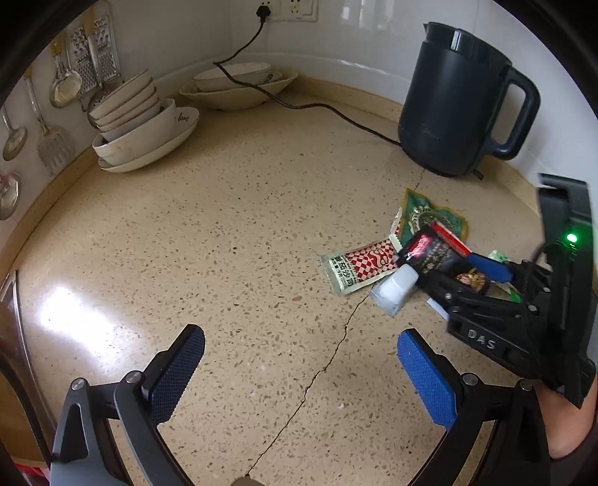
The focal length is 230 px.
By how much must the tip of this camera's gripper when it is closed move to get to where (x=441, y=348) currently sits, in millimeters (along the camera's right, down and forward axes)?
(146, 59, 60)

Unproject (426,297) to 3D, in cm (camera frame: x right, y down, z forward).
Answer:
(13.9, 4.3, 22.1)

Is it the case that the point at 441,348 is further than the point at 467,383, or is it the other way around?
the point at 441,348

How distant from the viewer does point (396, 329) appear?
20.1 cm

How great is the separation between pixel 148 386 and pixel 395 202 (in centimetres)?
33.2

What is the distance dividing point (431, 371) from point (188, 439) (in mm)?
198

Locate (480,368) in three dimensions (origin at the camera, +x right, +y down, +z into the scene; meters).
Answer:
(0.203, 0.124, 0.175)

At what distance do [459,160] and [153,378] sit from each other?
0.45m

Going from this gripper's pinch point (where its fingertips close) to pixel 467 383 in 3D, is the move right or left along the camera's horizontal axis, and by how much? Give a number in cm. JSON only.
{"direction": "right", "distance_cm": 6.2}

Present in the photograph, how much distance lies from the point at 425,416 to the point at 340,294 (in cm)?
15.6

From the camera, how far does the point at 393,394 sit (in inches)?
6.63

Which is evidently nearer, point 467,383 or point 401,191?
point 467,383

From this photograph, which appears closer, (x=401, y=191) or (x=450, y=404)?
(x=450, y=404)

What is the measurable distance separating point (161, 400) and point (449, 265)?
25.3cm

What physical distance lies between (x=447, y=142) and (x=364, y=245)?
0.23 meters

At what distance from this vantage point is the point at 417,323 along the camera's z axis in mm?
205

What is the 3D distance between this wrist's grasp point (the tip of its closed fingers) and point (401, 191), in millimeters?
275

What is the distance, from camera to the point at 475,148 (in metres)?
0.27

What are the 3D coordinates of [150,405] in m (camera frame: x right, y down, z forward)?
(-0.049, 0.049, 0.052)

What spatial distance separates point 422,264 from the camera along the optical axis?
0.21m

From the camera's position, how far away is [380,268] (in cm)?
23.4

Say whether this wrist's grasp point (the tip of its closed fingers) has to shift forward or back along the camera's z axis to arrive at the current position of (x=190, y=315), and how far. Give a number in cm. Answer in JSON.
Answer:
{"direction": "forward", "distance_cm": 7.2}

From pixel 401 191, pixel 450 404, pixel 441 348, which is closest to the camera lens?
pixel 450 404

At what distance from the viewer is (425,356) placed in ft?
0.26

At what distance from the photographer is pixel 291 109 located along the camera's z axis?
17.15 inches

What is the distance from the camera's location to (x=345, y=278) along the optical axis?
227 mm

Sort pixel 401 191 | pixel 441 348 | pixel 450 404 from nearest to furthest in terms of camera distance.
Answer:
pixel 450 404 → pixel 441 348 → pixel 401 191
